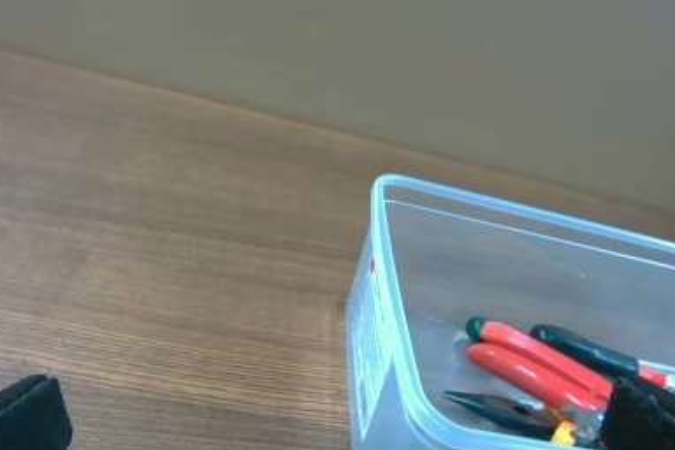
**Which way is the dark handle @ (x=603, y=359) from the gripper, left or right?**
right

**From where this photo was taken, how far away is the dark handle @ (x=603, y=359)? Give it in metres. Just the number.**
0.365

